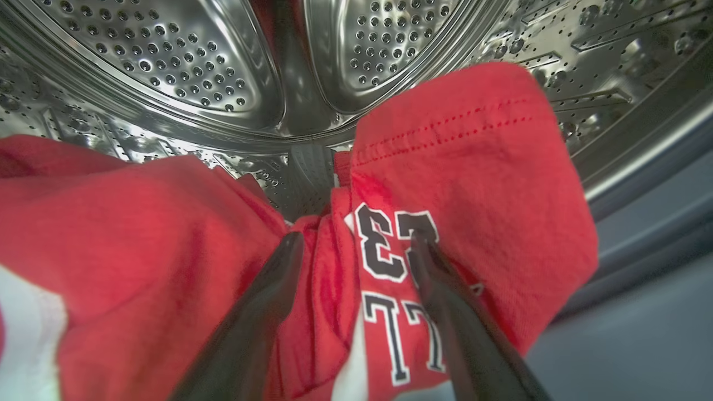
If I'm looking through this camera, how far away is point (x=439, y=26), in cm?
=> 30
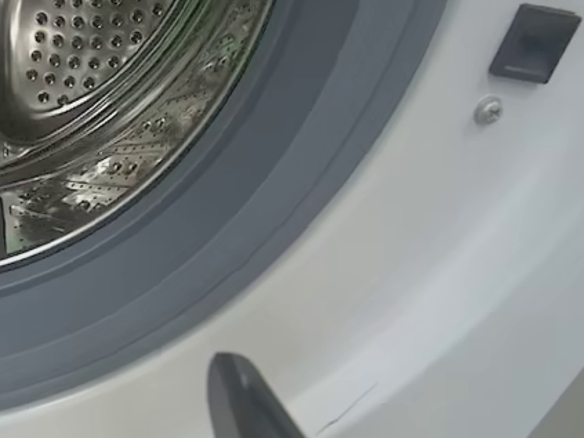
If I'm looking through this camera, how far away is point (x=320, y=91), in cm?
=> 23
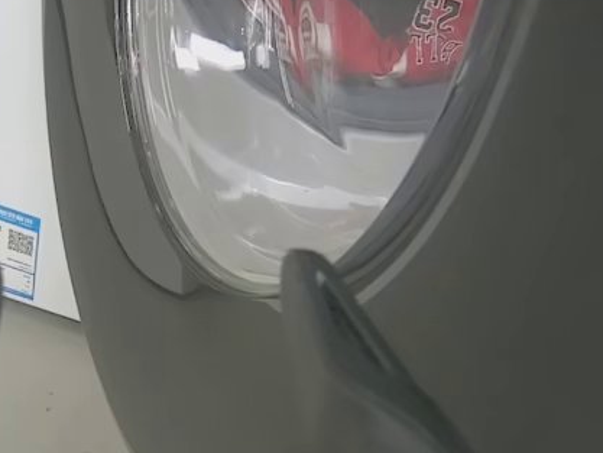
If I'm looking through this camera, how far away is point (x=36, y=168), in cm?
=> 60
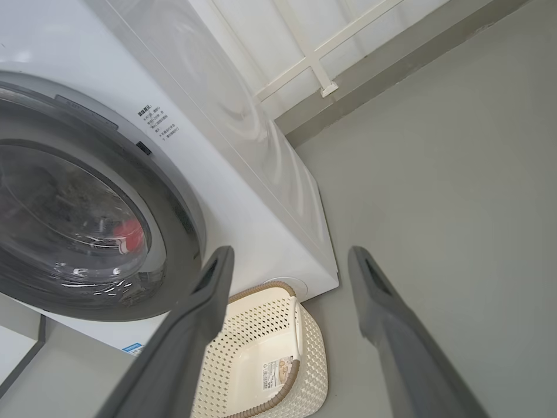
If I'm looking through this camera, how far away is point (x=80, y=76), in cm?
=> 36
